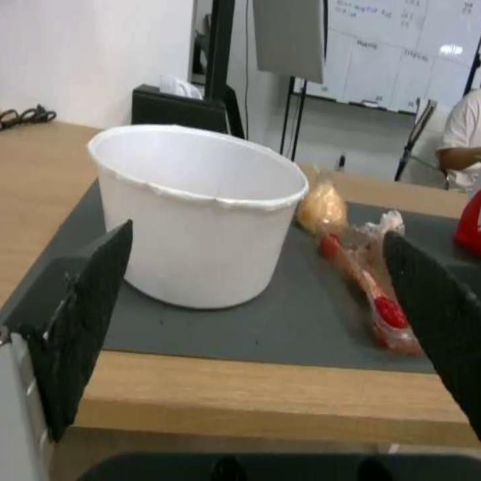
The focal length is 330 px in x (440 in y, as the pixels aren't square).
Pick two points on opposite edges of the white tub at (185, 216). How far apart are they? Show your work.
Real span ≈ 17.7 cm
Edge pixels: (102, 200), (284, 236)
Apparent span = sqrt((284 - 102)^2 + (236 - 200)^2) = 186 px
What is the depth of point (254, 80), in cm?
296.4
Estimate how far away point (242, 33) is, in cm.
280.2
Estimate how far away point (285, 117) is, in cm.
282.4
